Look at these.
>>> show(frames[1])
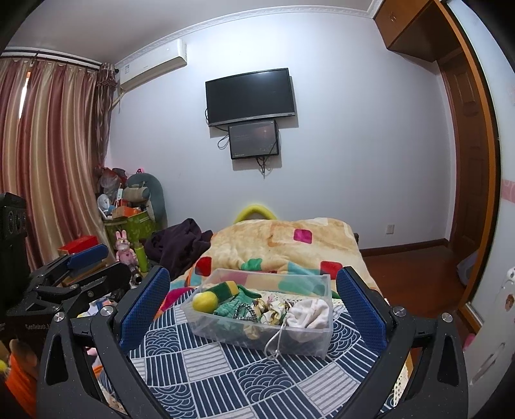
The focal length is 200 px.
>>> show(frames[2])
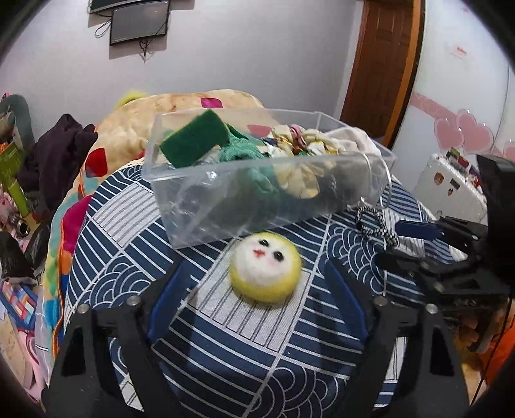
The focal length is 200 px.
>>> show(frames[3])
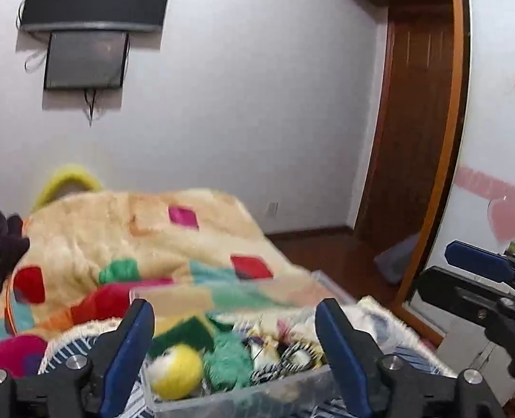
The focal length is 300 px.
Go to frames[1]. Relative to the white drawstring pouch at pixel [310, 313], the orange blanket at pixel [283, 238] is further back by 59.7 centimeters.
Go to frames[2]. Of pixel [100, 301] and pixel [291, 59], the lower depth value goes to pixel [100, 301].
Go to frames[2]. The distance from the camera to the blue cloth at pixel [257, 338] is 11.1 centimeters.
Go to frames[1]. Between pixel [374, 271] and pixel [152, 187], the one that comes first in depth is pixel [374, 271].
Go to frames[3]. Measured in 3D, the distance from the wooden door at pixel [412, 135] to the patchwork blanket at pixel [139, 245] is 203.0 centimeters.
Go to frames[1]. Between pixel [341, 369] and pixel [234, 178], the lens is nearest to pixel [341, 369].
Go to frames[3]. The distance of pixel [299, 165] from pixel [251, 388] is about 193.6 centimeters.
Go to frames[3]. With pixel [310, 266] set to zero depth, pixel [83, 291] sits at -137.3 centimeters.
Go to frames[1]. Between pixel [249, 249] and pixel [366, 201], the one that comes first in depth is pixel [249, 249].
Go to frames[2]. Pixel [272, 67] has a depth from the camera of 139.7 centimeters.
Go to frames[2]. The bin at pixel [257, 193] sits 14.3 centimeters from the camera.
